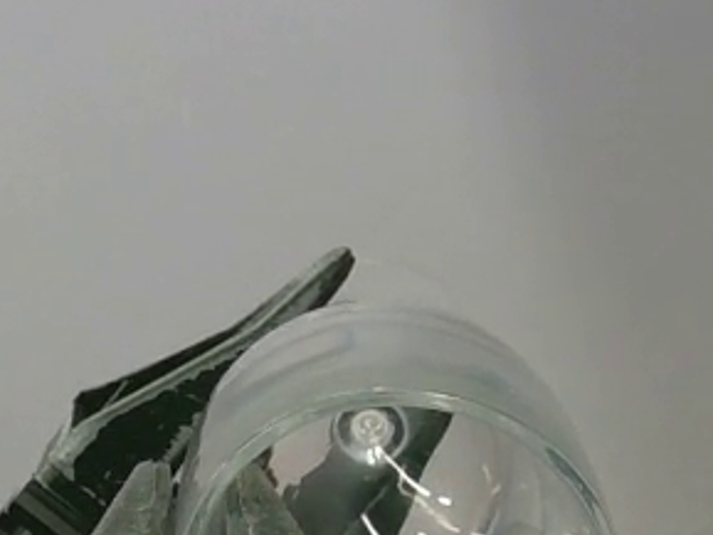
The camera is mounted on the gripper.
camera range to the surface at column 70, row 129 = 23.1 in
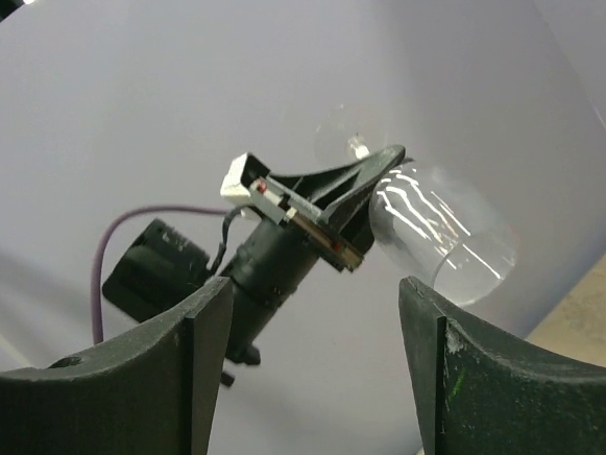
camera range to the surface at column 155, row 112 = 25.2 in
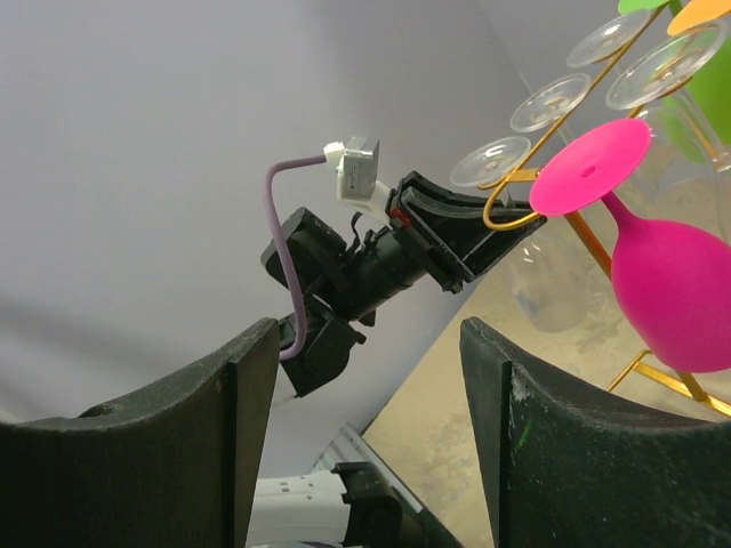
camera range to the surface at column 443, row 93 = 32.9 in
